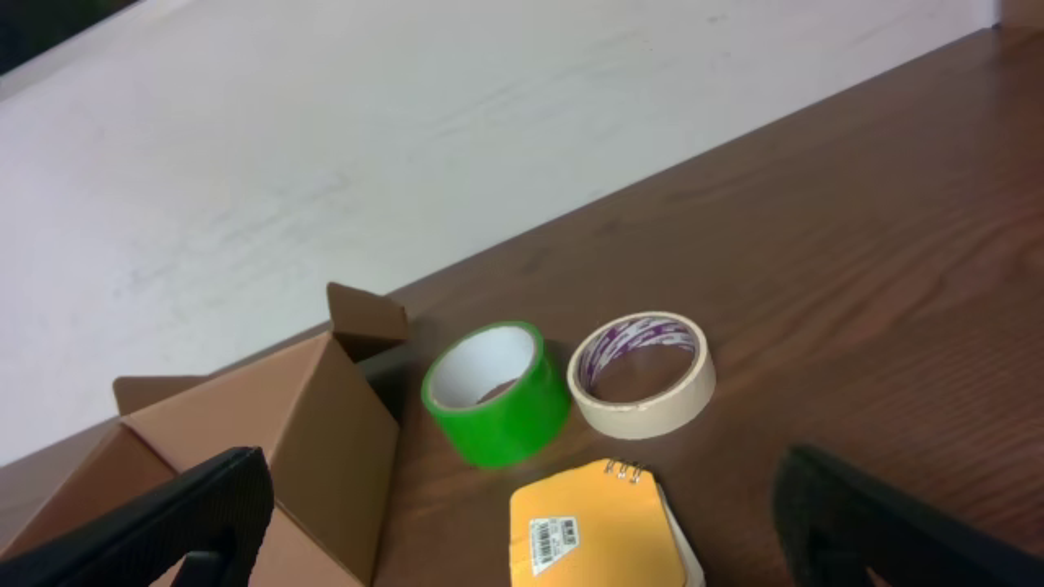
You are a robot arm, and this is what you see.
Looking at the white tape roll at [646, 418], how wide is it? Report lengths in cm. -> I'd estimate 8.3 cm.
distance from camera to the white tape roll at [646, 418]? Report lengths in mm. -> Somewhere near 301 mm.
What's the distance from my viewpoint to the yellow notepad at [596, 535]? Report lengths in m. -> Around 0.251 m.
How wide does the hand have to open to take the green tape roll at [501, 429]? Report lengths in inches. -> 3.1 in or so.
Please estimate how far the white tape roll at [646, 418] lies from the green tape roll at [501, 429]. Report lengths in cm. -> That's roughly 8.6 cm.
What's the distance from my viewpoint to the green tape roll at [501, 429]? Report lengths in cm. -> The camera is 32.0 cm from the green tape roll at [501, 429].
